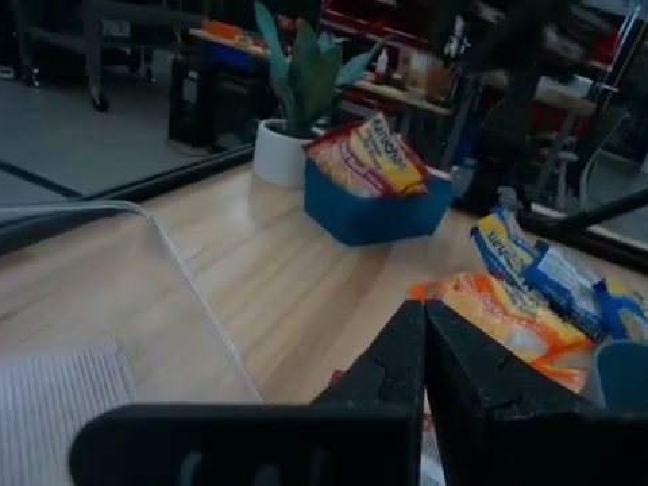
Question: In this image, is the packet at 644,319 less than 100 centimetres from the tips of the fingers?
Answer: Yes

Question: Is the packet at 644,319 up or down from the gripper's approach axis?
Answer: Down

